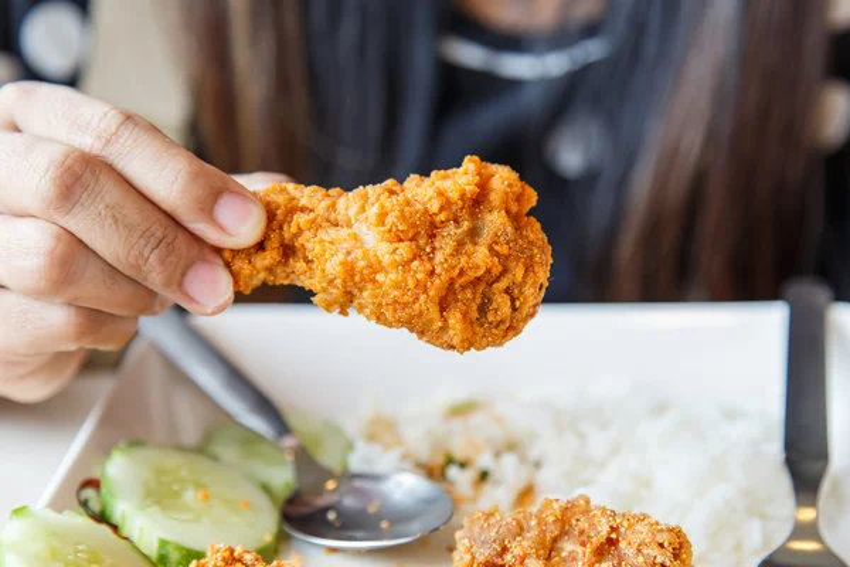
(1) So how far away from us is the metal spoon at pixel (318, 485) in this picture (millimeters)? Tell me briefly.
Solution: Close to 472 millimetres.
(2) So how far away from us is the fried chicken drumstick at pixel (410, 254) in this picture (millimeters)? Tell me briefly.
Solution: Close to 381 millimetres.
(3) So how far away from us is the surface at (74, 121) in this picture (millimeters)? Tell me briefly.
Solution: Close to 408 millimetres.
